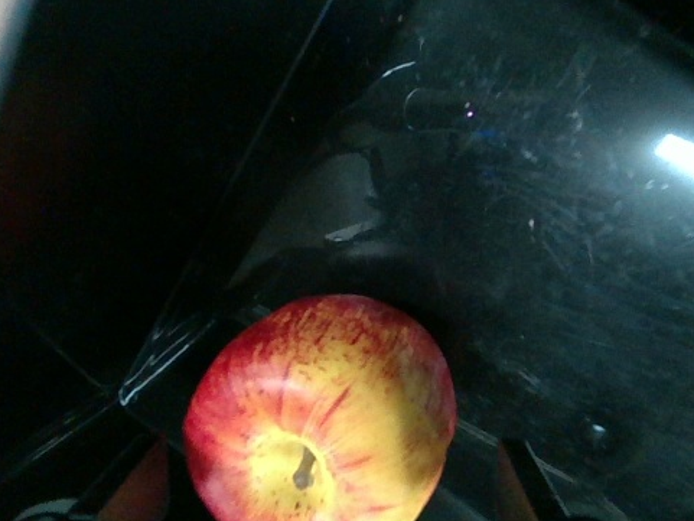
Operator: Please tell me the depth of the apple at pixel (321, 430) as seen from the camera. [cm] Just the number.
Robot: 13.2
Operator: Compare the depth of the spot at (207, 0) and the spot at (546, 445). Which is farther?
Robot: spot at (546, 445)
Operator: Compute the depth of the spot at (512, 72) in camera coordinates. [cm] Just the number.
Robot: 16.5
